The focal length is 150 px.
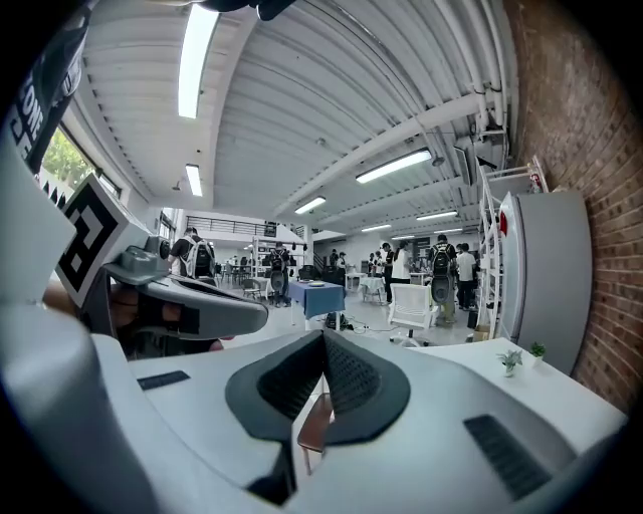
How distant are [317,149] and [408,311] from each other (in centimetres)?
265.9

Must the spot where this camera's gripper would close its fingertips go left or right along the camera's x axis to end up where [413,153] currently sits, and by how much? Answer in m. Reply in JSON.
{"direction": "right", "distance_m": 1.174}

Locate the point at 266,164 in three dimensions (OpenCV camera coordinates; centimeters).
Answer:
(-104.3, -166.8, 242.0)

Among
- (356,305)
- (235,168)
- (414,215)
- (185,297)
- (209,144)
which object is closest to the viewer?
(185,297)

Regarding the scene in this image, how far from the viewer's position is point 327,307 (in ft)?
6.653

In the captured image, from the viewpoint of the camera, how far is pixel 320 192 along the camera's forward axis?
3.582 meters

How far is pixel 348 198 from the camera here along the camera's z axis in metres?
3.942

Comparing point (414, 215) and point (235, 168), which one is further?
point (414, 215)

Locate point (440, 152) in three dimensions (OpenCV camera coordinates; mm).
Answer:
(1933, -1730, 1863)

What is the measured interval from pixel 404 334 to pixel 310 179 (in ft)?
11.139

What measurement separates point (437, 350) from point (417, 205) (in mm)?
4766

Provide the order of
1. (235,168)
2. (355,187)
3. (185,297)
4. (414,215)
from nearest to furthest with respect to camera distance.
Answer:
(185,297), (235,168), (355,187), (414,215)

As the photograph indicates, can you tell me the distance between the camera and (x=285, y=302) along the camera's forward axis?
390.4 cm

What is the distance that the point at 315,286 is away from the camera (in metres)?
2.127

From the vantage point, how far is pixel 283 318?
2869 millimetres

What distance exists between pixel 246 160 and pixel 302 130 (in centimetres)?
117.1

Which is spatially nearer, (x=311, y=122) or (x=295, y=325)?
(x=311, y=122)

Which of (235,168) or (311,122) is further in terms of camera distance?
(235,168)

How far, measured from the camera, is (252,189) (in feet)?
10.682

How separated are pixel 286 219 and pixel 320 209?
3.762ft

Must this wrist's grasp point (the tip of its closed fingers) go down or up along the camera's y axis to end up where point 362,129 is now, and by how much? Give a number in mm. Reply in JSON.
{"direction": "up", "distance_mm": 1805}

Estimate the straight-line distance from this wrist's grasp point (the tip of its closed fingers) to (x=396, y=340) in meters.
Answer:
2.343

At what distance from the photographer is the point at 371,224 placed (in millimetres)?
5139

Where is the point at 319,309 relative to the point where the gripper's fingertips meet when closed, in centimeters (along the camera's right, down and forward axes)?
(-5.0, 67.0, 186.7)

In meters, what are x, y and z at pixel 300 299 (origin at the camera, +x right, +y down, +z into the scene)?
(-0.320, 0.602, 2.029)

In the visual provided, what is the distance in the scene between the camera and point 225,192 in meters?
3.205

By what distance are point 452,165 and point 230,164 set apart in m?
4.152
